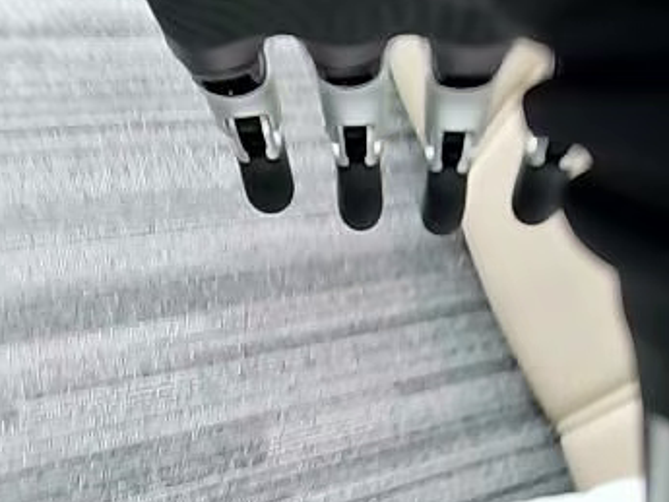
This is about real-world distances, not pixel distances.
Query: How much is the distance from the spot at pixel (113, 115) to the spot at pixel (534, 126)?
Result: 72.7cm
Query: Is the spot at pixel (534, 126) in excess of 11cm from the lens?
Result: nope
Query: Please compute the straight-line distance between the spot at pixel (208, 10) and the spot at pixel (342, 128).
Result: 7.5cm
